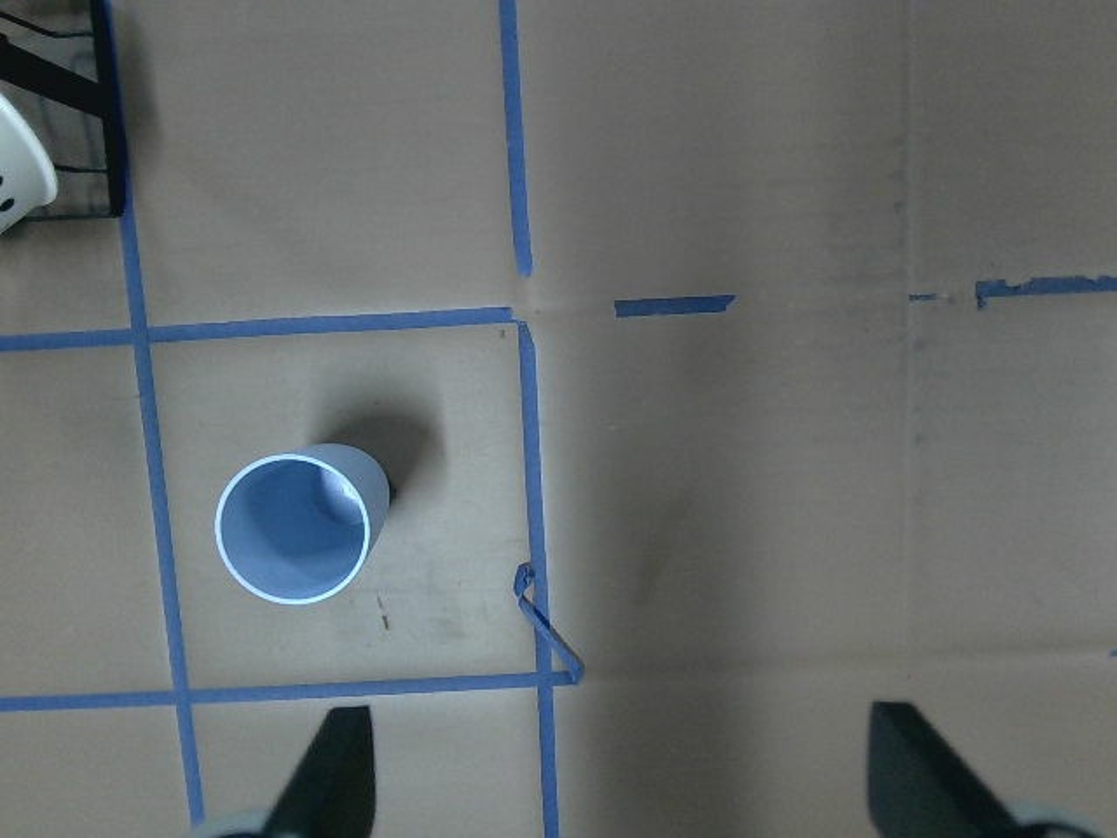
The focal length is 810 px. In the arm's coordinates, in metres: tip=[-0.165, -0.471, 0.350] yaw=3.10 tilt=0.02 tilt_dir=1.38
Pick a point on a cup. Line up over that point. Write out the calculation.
Cup: pixel (301, 514)
Where the gripper would land: (585, 441)
Error right in the picture ≈ -0.174 m
Error up in the picture ≈ -0.040 m
Picture right, in the arm's axes = (cos(yaw), sin(yaw)) = (cos(3.10), sin(3.10)) = (-0.999, 0.042)
Picture up, in the arm's axes = (-sin(yaw), cos(yaw)) = (-0.042, -0.999)
Move = error right × picture right + error up × picture up = -0.174 × (-0.999, 0.042) + (-0.040) × (-0.042, -0.999) = (0.176, 0.033) m
Target = tip + move = (-0.165, -0.471) + (0.176, 0.033) = (0.011, -0.438) m
Length of the move = √(0.176² + 0.033²) = 0.179 m
Lined up to begin with (within 0.02 m)? 0.179 ≥ 0.02, so no
